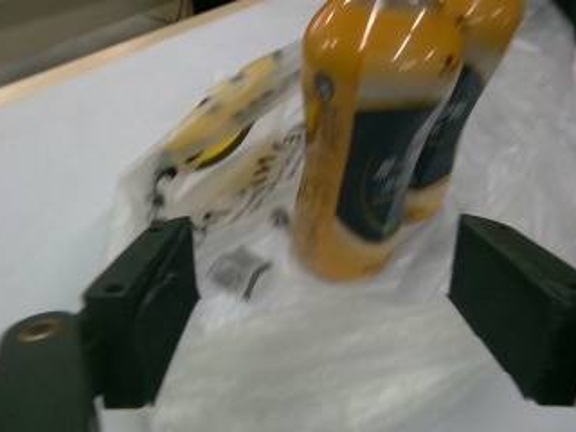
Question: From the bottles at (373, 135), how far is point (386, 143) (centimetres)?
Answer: 0.6 cm

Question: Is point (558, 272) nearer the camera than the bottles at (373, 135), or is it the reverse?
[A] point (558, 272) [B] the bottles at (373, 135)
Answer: A

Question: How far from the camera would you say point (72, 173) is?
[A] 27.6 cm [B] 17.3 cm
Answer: A

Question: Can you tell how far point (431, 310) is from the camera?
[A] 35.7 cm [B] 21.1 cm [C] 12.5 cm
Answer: B

